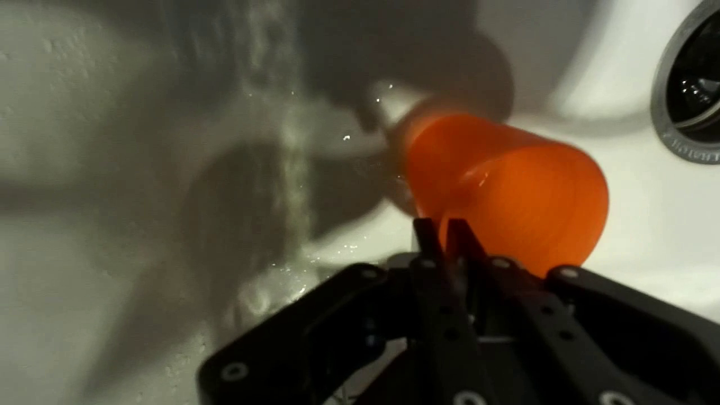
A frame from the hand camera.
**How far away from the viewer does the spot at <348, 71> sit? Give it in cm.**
22.5 centimetres

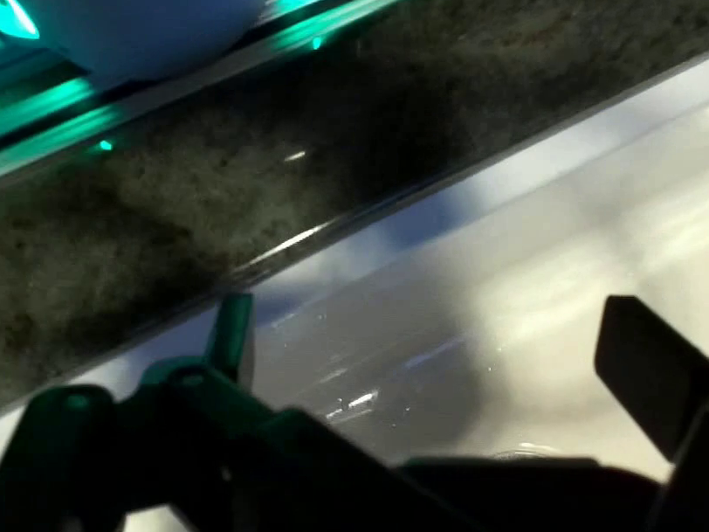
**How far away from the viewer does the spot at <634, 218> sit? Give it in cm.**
48.9 centimetres

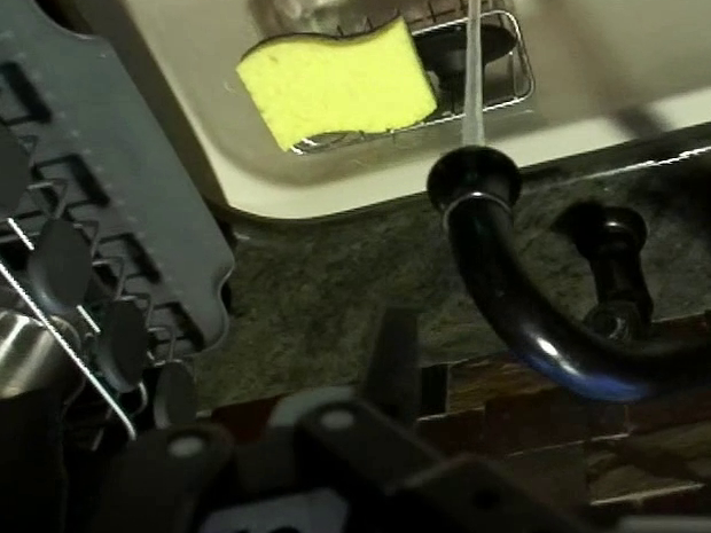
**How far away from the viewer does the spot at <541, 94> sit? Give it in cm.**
57.6 centimetres

